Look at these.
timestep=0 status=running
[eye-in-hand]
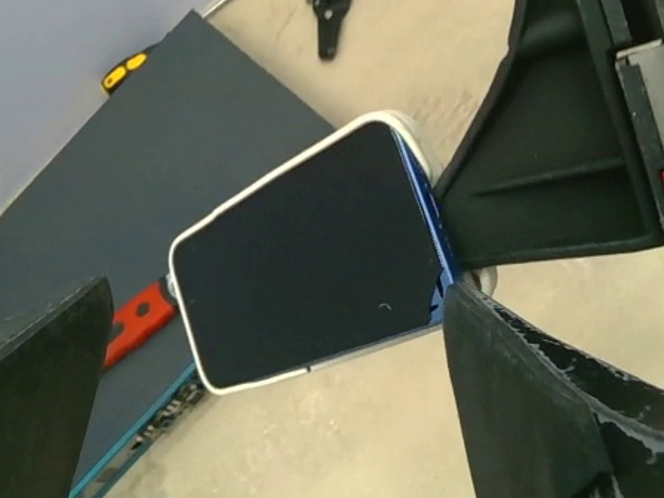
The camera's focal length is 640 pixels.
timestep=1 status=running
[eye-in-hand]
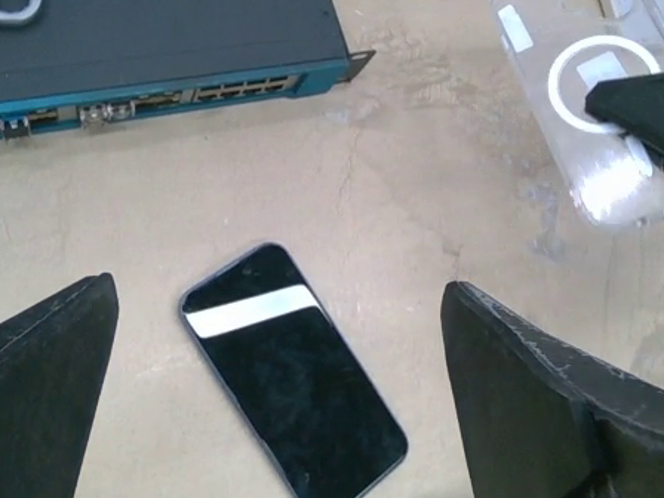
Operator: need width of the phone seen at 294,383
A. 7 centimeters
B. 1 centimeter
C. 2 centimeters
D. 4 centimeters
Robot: A
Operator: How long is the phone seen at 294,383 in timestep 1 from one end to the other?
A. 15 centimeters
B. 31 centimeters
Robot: A
